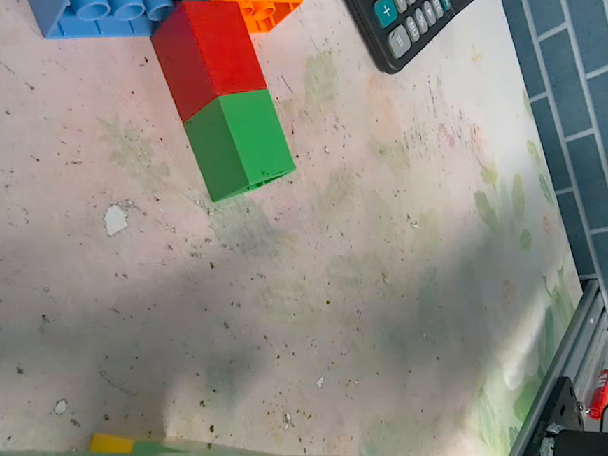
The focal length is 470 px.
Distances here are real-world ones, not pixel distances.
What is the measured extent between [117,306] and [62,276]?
0.077 ft

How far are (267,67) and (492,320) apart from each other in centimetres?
28.9

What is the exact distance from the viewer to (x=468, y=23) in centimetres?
48.6

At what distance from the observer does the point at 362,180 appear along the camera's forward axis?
12.71 inches

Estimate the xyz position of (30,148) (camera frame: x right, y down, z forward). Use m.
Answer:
(-0.104, -0.027, 0.188)

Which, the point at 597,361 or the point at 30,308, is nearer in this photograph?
the point at 30,308

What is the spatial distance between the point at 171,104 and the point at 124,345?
0.108 metres

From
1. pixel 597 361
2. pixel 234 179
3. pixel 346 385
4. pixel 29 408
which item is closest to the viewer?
pixel 29 408

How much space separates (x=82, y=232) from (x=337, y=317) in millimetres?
149

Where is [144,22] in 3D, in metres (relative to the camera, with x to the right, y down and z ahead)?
(-0.071, -0.084, 0.225)

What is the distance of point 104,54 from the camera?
8.53 inches

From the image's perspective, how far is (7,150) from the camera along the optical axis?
183mm

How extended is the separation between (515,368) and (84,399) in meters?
0.388

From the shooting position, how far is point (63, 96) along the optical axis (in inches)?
7.92

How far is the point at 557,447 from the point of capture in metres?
0.413

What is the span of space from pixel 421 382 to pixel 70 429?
0.233 meters

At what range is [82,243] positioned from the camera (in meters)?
0.193

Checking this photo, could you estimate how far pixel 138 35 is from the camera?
229 mm

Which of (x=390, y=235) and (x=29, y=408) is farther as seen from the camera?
(x=390, y=235)

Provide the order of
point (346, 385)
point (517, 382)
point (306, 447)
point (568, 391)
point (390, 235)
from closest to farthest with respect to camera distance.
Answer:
point (306, 447)
point (346, 385)
point (390, 235)
point (517, 382)
point (568, 391)

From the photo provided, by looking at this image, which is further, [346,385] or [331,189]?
[331,189]

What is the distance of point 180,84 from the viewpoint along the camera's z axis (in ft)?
0.752

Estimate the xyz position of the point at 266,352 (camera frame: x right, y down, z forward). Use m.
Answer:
(-0.020, 0.062, 0.241)
